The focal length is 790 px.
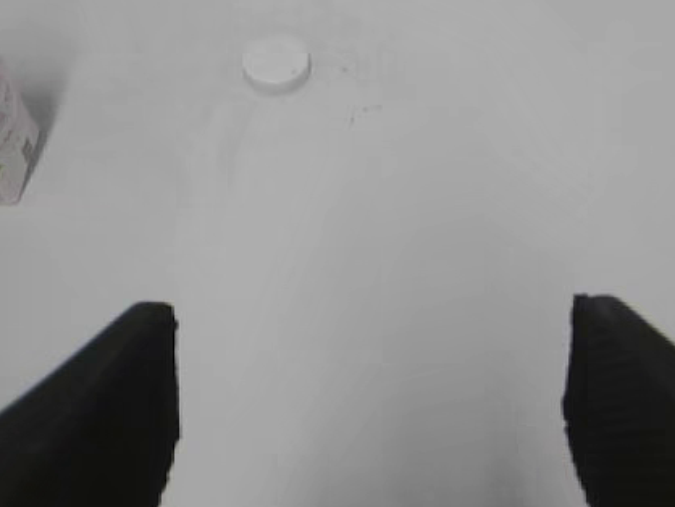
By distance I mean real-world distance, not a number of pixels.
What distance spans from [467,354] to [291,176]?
134 millimetres

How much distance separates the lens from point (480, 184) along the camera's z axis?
420 millimetres

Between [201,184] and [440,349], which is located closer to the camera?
[440,349]

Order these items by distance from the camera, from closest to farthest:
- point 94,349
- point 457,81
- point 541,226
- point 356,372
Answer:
point 94,349
point 356,372
point 541,226
point 457,81

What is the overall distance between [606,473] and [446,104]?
0.363 m

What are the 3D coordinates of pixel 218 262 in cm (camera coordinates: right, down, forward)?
(-5.9, 0.4, 40.0)

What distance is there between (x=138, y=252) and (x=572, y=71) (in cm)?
26.9

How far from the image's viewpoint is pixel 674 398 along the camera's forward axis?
8.8cm

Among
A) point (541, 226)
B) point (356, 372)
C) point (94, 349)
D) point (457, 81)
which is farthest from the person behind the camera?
point (457, 81)

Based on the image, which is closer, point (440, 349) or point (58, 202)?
point (440, 349)

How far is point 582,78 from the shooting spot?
0.458m

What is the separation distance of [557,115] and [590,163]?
37 mm

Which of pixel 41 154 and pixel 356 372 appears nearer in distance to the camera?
pixel 356 372

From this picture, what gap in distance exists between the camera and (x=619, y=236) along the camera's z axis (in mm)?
402

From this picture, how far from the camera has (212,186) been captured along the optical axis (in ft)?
1.388

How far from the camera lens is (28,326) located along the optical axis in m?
0.384

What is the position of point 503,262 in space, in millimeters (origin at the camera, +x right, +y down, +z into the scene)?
(83, 5, 396)

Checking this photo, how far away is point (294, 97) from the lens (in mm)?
454

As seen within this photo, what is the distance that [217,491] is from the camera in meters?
0.343

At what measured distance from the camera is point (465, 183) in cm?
42.1

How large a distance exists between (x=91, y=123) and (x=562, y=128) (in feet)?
0.866

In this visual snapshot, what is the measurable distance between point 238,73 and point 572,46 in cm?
20.4

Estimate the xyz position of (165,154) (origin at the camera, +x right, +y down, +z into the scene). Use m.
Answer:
(-0.093, -0.054, 0.435)
